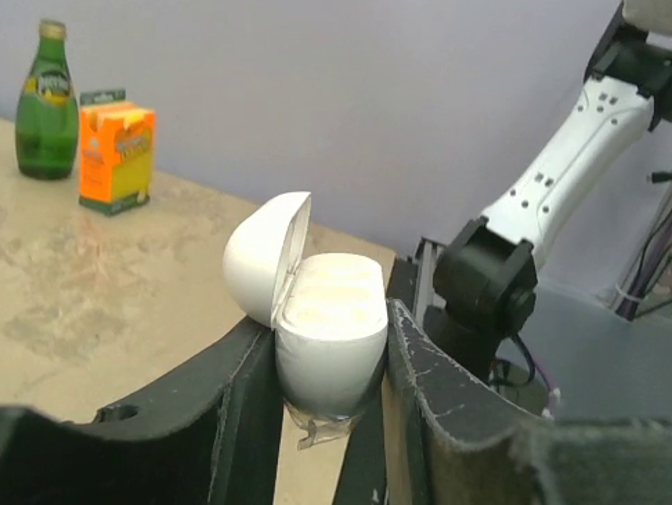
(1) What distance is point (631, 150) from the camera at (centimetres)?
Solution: 68.2 centimetres
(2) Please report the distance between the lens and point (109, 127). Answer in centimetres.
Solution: 59.8 centimetres
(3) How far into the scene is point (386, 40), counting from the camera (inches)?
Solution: 27.3 inches
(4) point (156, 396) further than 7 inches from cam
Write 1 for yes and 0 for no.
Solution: 0
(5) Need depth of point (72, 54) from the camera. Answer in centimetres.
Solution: 80.2 centimetres
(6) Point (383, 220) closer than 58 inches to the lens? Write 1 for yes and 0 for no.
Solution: 1
